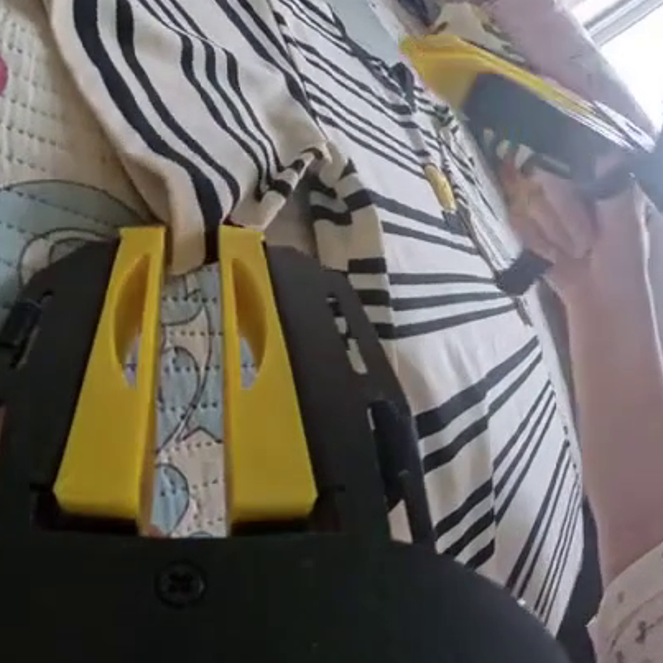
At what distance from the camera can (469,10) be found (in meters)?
1.38

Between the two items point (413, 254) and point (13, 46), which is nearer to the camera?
point (13, 46)

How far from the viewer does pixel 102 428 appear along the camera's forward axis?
0.228 feet

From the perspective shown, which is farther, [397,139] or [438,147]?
[438,147]

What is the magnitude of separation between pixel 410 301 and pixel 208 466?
0.20m

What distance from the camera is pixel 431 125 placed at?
68.0 cm

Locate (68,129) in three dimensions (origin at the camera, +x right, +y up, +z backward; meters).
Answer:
(-0.104, 0.079, -0.152)

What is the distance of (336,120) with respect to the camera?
0.34 m

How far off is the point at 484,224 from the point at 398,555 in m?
0.67

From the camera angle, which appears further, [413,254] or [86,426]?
[413,254]

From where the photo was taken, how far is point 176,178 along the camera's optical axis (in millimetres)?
172

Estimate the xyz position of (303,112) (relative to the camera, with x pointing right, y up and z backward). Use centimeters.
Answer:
(-1.3, 13.7, -27.4)

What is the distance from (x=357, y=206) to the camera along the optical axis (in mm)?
259

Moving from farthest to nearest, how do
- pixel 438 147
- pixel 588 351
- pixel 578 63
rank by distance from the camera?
pixel 578 63 → pixel 588 351 → pixel 438 147

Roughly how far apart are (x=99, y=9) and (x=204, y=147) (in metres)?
0.09

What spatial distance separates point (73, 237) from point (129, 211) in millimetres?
31

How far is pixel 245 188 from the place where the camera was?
20.8cm

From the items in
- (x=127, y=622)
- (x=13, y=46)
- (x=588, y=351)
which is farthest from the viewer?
(x=588, y=351)

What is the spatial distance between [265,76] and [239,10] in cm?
8.2

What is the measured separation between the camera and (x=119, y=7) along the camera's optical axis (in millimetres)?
177

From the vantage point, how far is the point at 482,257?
0.58 metres

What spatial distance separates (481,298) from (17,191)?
1.507ft

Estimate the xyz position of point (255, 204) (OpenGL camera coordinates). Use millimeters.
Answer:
(-35, 60, -215)
